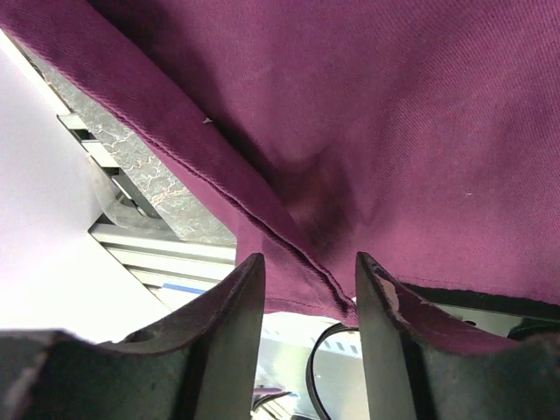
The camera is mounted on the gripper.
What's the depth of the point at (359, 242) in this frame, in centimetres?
17.1 centimetres.
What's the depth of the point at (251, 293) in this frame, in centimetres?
11.0 centimetres.
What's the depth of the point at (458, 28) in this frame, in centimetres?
9.2 centimetres.
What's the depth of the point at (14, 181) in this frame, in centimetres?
25.3 centimetres.
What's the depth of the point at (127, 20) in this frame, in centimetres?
12.7 centimetres.
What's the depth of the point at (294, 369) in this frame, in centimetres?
37.9 centimetres.
